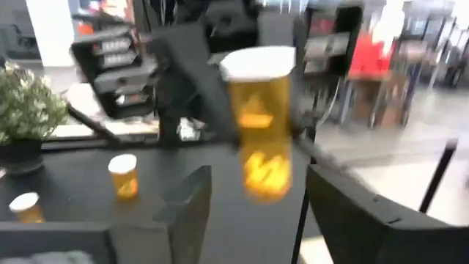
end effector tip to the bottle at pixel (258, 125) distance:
0.030 metres
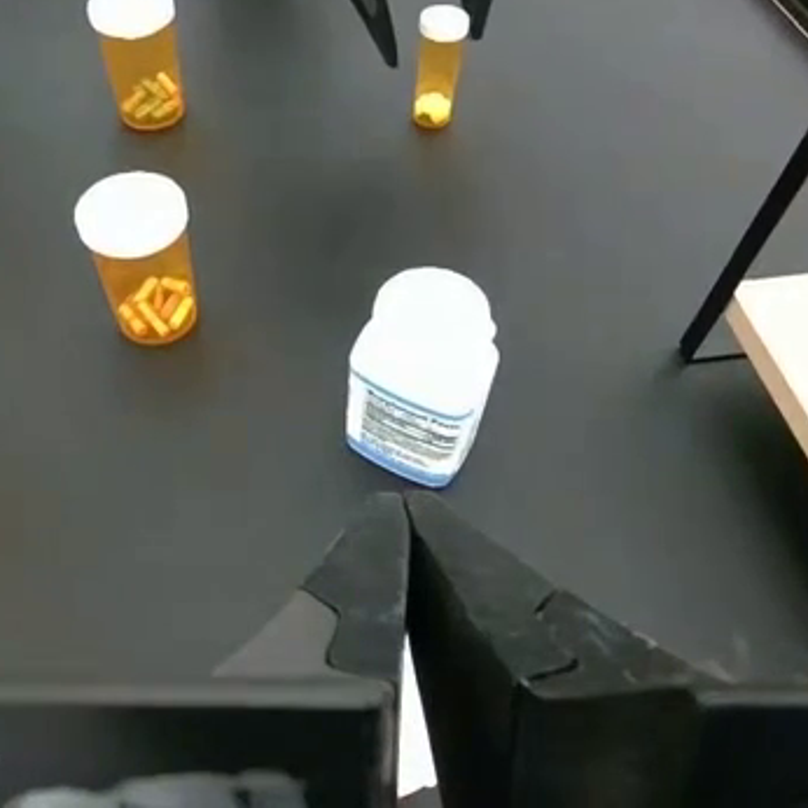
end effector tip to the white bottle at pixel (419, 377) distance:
0.155 metres
